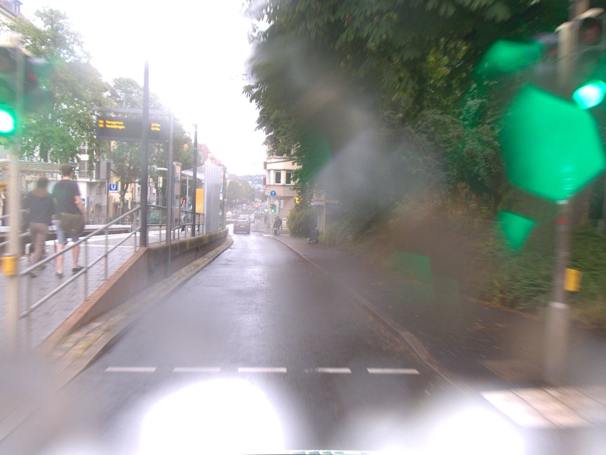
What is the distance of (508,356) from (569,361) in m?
1.05

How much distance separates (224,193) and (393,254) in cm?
2383

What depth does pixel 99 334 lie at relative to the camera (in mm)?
7597

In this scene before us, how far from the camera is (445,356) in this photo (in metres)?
7.21

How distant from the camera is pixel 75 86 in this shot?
46.5 m

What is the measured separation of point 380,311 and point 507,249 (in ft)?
15.4

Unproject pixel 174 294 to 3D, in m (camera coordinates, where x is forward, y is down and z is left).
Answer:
(12.76, 1.32, 2.69)

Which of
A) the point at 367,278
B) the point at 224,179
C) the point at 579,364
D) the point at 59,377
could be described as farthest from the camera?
the point at 224,179

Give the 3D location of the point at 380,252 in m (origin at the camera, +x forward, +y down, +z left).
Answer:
(21.69, 0.84, -2.72)

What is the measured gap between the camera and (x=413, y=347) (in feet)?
24.9

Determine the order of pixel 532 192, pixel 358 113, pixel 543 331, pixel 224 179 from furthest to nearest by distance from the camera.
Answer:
pixel 224 179 > pixel 358 113 > pixel 532 192 > pixel 543 331

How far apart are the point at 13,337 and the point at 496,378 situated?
4.80m

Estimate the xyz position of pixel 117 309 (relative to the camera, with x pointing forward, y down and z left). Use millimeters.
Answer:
(9653, 1244, 2948)

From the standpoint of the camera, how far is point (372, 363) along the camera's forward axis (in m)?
6.86

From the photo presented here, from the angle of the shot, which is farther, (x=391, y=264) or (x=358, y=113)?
(x=391, y=264)

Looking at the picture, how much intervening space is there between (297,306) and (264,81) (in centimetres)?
444

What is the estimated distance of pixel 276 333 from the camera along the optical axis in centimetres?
855

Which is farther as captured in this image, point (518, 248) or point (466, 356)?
point (518, 248)

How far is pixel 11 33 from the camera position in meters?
5.75

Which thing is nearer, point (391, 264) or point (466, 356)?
point (466, 356)

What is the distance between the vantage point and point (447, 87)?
10.8 metres

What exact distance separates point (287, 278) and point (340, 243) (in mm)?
15211

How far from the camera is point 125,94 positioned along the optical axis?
74.2 meters
